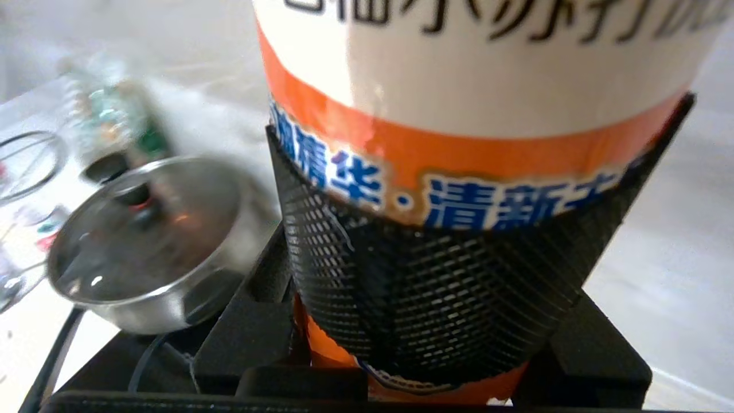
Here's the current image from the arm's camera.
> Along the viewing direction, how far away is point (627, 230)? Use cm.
approximately 30.2 cm
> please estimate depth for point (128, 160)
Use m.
approximately 0.626 m
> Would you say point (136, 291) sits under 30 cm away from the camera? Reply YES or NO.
NO
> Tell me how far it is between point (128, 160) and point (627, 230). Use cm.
approximately 70.6 cm
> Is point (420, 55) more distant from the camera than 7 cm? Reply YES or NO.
NO
